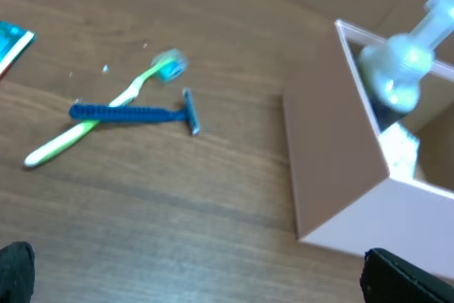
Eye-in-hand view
remaining TCP advance to the box at column 445, row 216?
1: 10.7 cm 2: 15.3 cm
1: 10.7 cm

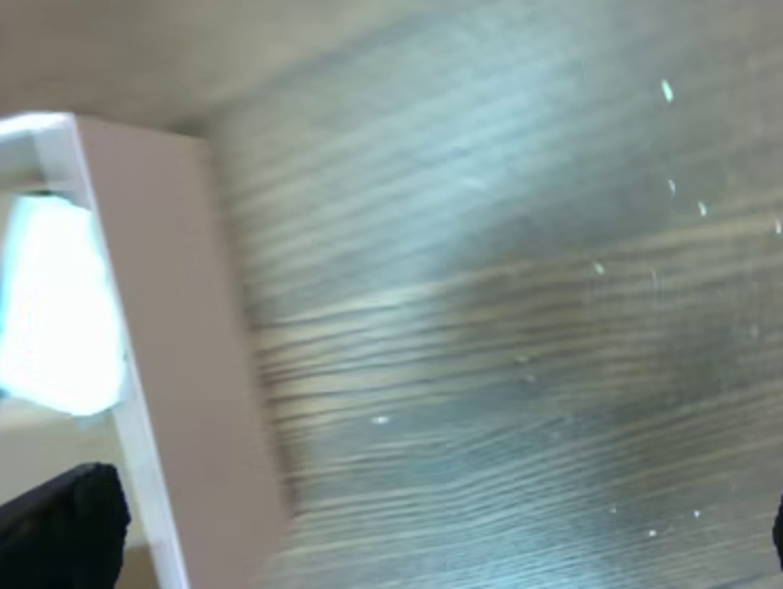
remaining TCP advance to the box at column 185, row 437?
1: 12.1 cm 2: 18.8 cm
1: 12.1 cm

